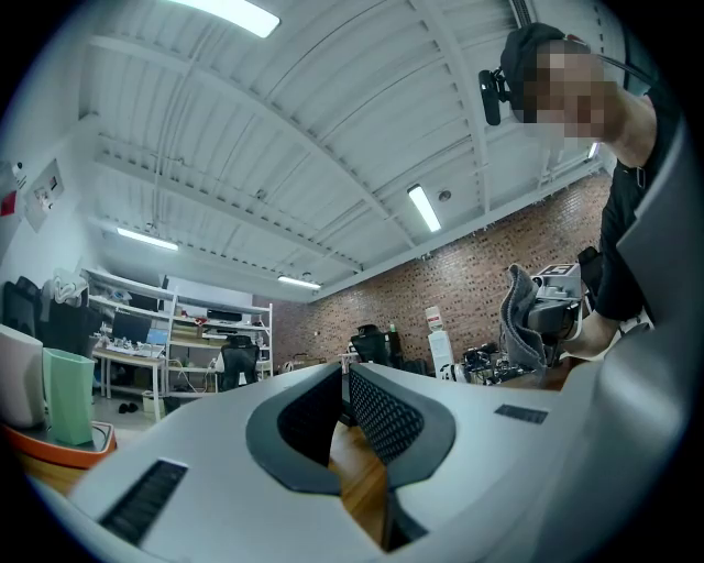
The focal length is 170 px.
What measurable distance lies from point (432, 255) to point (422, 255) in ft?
0.679

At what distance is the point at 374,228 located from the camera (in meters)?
2.813

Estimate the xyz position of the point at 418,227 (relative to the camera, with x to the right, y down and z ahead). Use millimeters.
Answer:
(1265, -1028, 2901)

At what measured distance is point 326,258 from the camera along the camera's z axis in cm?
349.1

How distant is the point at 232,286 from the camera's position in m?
3.476

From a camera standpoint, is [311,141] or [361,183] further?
[361,183]

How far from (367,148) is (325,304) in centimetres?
360.6

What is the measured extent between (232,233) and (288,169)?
1.521 m

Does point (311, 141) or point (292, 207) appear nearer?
point (311, 141)

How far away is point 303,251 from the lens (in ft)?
10.277

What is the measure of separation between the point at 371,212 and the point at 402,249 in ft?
4.322

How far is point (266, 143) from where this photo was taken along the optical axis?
51.76 inches

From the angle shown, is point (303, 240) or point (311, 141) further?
point (303, 240)

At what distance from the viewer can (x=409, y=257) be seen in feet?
11.221

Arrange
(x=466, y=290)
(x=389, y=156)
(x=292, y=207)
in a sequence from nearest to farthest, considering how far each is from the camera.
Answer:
1. (x=389, y=156)
2. (x=292, y=207)
3. (x=466, y=290)

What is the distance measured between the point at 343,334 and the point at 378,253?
2057 mm

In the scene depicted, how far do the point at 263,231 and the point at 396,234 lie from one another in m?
2.364

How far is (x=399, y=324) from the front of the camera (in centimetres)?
325.0

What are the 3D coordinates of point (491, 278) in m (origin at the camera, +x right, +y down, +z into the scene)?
(2.572, -0.056, 2.519)

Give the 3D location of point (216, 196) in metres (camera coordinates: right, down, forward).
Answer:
(-1.790, -1.139, 1.701)

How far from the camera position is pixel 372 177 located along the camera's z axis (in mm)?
1906

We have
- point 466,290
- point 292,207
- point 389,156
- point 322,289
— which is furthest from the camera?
point 322,289

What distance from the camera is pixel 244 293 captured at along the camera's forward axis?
147.68 inches
